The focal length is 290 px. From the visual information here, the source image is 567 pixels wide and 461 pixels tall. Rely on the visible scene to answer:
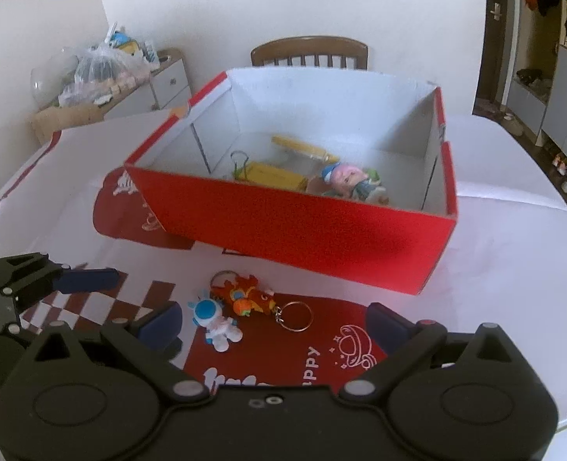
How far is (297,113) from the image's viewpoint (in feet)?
1.213

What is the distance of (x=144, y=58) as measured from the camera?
33.37 inches

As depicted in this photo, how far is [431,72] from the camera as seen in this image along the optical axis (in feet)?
3.172

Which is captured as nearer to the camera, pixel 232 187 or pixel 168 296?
pixel 232 187

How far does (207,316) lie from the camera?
0.734 feet

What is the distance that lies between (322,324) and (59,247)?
1.197 feet

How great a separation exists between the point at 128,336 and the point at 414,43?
126.5cm

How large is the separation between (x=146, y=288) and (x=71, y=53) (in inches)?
34.70

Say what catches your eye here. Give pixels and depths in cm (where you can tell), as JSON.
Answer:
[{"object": "key ring", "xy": [295, 316]}, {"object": "yellow box", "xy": [273, 177], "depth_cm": 30.4}, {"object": "red box", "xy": [303, 228], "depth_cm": 21.1}, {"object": "pink-haired doll", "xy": [352, 184], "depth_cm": 26.9}, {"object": "orange dragon keychain", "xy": [248, 294], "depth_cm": 24.2}, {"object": "wooden chair", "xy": [308, 50], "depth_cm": 96.7}]

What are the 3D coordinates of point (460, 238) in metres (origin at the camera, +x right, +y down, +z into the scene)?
(0.187, 0.008, 0.265)

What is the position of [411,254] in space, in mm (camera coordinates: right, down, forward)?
(91, 17, 191)

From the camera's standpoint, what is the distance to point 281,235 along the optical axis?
0.756 ft

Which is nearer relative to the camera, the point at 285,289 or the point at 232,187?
the point at 232,187

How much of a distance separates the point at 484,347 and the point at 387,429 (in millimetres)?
53

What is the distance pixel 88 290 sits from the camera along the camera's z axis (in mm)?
183

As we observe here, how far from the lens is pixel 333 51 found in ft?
3.128

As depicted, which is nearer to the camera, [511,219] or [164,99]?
[511,219]

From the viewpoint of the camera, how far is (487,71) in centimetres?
199.3
